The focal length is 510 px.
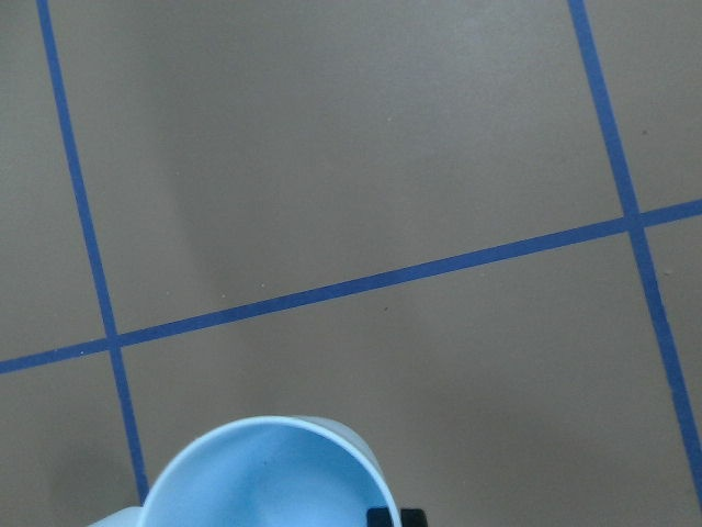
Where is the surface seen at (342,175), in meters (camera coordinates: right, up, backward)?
(-0.006, 0.064, -0.371)

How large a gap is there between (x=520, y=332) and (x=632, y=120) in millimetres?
161

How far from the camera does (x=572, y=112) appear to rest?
346 mm

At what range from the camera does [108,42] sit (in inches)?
15.95

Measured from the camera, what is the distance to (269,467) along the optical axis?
8.84 inches

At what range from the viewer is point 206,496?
0.20 m

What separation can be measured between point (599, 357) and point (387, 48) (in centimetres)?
26.2

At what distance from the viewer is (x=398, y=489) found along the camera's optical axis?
0.36 meters

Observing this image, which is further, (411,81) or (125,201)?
(125,201)

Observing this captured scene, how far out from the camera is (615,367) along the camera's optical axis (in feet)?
1.11

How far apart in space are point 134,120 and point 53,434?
26.1 cm

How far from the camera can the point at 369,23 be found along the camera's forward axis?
37.0 centimetres

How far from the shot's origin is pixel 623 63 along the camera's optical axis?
0.34 meters

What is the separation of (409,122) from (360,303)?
5.33 inches

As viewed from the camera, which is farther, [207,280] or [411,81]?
[207,280]

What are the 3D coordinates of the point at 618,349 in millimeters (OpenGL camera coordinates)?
(179, -59, -339)

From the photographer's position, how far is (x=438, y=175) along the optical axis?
1.181ft

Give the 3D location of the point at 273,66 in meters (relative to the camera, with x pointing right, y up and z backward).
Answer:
(-0.058, 0.147, -0.381)

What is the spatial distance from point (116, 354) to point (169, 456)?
90 mm

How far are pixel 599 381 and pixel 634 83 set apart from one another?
20.2 cm

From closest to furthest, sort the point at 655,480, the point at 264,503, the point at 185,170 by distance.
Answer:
the point at 264,503, the point at 655,480, the point at 185,170

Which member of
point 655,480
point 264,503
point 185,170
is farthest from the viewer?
point 185,170

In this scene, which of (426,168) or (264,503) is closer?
(264,503)
